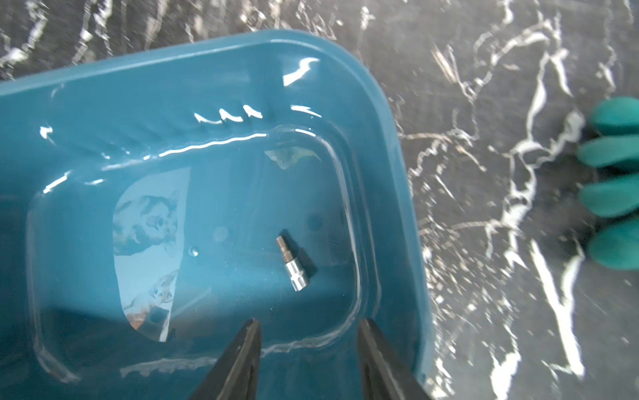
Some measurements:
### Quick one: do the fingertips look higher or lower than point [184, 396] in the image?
higher

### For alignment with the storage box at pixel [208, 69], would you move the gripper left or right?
left

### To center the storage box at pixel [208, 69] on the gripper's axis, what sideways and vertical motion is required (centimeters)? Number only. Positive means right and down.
-5.3, -9.3

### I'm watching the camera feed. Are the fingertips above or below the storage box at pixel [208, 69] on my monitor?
below

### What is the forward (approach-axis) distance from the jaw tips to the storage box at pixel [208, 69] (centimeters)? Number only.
6.7

